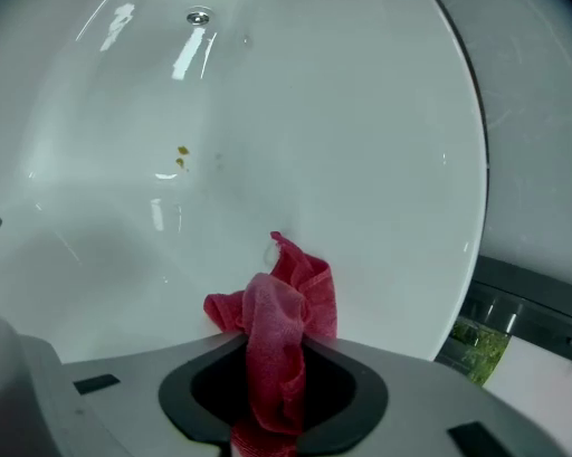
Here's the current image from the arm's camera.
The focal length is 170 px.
How far into the scene is the spot at pixel column 269, row 333, counting from the camera?
A. 3.1 inches
B. 1.7 inches
A
What's the distance between the spot at pixel column 282, row 398 and the spot at pixel column 258, row 341?
A. 1.4 inches
B. 2.4 inches
C. 0.8 inches
A
Roughly how far is the spot at pixel column 259, row 348 from the red cloth near column 280, row 315 in the actual scene?
A. 0.8 inches
B. 1.8 inches
A
Roughly how far is the spot at pixel column 286, row 335 from the spot at pixel column 269, row 333 in the actual scene in inches?
0.4 inches
Along the viewing direction, how far away is the red cloth near column 280, row 315?
A. 7.4 inches
B. 3.5 inches
B
